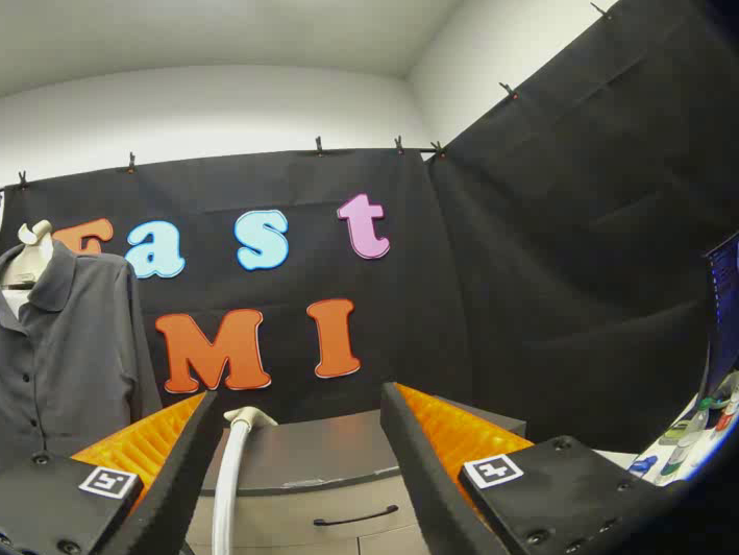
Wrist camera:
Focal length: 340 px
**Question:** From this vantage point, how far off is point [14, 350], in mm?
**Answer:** 323 millimetres

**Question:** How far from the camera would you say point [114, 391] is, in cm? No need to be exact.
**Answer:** 39 centimetres

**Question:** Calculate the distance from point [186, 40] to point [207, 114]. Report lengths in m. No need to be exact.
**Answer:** 0.72 metres

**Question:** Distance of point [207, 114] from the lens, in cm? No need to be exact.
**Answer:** 183 centimetres

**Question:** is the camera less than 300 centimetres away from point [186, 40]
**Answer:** yes

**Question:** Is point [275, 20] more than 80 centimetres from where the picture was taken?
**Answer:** yes

